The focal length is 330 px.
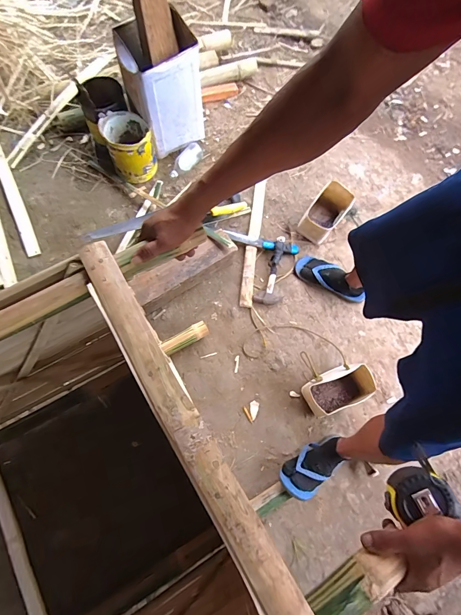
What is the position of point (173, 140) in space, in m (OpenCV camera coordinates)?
(-0.228, -0.660, 1.338)

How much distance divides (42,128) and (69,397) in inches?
43.15

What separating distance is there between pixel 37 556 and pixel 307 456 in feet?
2.652

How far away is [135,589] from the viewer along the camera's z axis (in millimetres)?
846

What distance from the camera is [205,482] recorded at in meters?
0.390

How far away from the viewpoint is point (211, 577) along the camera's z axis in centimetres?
76.6

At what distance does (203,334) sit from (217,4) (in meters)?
1.926

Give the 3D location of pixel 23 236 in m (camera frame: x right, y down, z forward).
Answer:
(-0.767, -0.255, 1.211)

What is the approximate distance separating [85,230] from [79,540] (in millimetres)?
1022

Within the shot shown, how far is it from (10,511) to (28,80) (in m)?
1.592

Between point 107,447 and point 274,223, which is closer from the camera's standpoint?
point 107,447

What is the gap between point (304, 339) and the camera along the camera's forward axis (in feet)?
3.716

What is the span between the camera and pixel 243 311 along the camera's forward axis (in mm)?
1138

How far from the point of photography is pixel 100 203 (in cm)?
127.8

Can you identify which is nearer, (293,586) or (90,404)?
(293,586)

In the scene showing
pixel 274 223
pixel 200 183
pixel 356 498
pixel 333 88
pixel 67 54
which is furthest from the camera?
pixel 67 54

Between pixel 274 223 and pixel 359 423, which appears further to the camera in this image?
pixel 274 223

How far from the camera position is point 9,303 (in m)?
0.492

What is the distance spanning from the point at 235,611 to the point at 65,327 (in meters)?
0.631

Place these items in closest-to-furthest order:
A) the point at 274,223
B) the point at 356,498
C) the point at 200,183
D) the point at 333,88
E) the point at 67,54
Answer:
the point at 333,88 < the point at 200,183 < the point at 356,498 < the point at 274,223 < the point at 67,54

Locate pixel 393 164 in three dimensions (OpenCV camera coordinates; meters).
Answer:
(0.731, -0.633, 1.512)

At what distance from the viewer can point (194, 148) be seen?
134.6 centimetres

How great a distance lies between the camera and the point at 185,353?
3.551 feet
